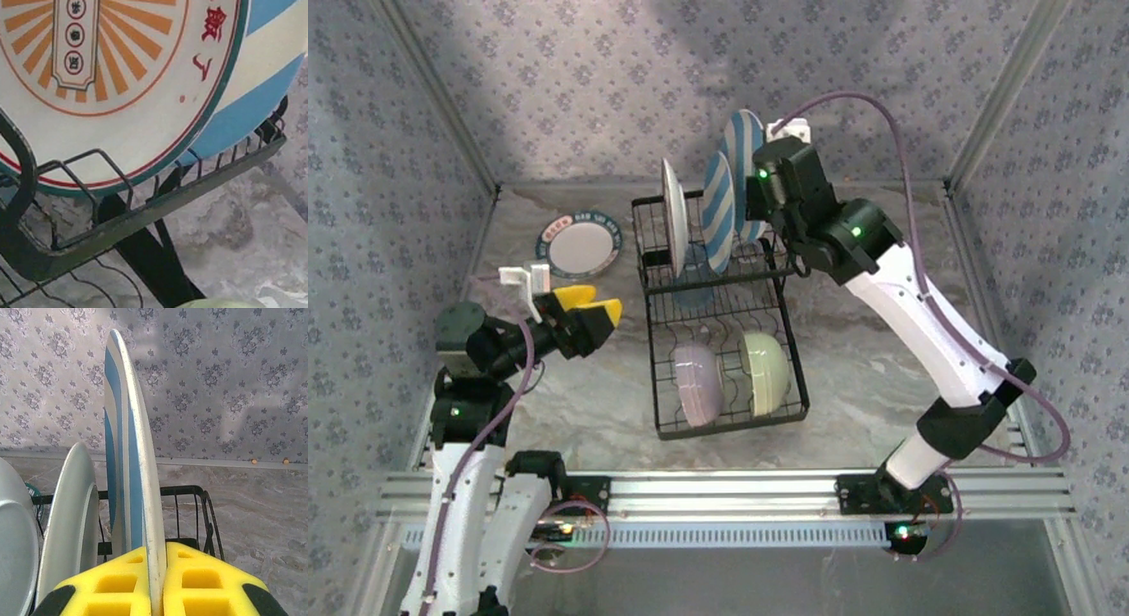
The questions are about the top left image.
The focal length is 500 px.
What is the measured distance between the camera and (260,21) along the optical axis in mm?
274

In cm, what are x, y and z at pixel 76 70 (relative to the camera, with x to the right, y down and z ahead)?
(-3.9, -4.3, 26.1)

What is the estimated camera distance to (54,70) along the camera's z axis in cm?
27.0

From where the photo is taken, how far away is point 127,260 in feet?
1.73

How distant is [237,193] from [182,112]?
0.58m

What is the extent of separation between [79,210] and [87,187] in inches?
13.11

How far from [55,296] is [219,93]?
0.34 m

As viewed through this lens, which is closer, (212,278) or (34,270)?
(34,270)

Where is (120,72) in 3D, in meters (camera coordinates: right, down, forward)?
(-0.016, -0.040, 0.247)

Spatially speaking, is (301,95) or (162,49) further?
(301,95)

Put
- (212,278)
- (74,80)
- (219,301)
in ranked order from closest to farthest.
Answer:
(74,80) → (219,301) → (212,278)

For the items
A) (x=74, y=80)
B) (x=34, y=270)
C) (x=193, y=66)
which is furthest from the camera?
(x=74, y=80)

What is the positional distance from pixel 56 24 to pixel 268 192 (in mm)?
643

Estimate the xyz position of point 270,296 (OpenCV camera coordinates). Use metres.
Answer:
(0.154, 0.187, 0.648)

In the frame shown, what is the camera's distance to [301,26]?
26.1 cm

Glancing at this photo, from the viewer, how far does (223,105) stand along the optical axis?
278 millimetres

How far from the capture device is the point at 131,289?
20.04 inches

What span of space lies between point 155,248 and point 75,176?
0.27 metres

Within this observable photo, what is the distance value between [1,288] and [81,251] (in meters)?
0.28

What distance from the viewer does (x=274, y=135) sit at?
1.259 feet

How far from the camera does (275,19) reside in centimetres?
26.9

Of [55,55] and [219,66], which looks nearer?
[219,66]

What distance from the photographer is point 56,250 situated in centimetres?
19.7
